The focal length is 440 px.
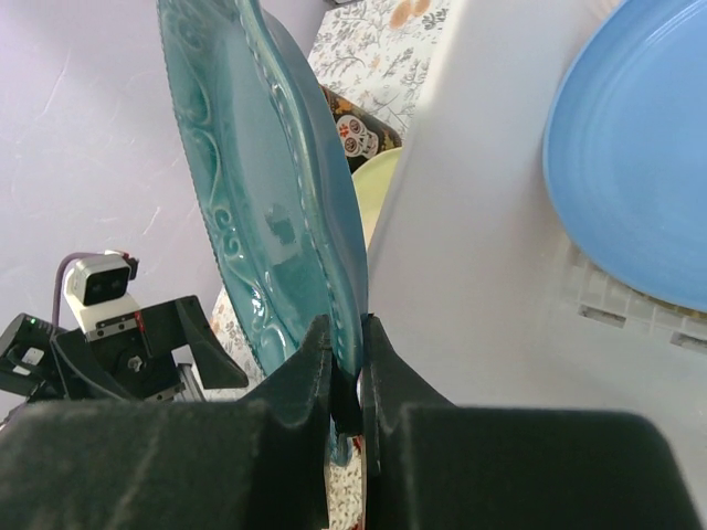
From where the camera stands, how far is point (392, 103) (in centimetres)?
53.7

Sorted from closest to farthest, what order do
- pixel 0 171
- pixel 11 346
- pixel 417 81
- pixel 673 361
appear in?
1. pixel 673 361
2. pixel 11 346
3. pixel 417 81
4. pixel 0 171

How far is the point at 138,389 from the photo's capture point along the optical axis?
1.360 feet

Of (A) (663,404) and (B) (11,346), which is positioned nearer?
(A) (663,404)

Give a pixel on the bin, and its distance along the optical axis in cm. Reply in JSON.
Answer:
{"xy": [475, 254], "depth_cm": 26.2}

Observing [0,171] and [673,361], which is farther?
[0,171]

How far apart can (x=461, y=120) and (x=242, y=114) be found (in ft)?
0.39

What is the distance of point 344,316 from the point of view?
0.358 feet

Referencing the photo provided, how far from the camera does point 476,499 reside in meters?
0.03

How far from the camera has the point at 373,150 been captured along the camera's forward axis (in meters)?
0.47

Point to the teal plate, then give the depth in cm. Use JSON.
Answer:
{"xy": [265, 199], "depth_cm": 20.6}

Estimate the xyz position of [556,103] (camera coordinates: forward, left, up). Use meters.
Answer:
(0.265, -0.125, 0.103)

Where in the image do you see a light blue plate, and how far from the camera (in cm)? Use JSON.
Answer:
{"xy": [635, 155], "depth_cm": 24.5}

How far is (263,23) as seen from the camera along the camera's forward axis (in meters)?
0.11

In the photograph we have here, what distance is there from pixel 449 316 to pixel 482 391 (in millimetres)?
65

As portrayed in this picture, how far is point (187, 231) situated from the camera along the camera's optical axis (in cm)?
78.3

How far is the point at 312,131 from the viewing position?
0.358 ft

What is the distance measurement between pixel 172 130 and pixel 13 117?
0.697 ft

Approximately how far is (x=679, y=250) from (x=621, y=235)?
0.03 metres

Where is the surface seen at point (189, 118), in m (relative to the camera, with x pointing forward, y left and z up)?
(0.226, 0.086, 0.079)
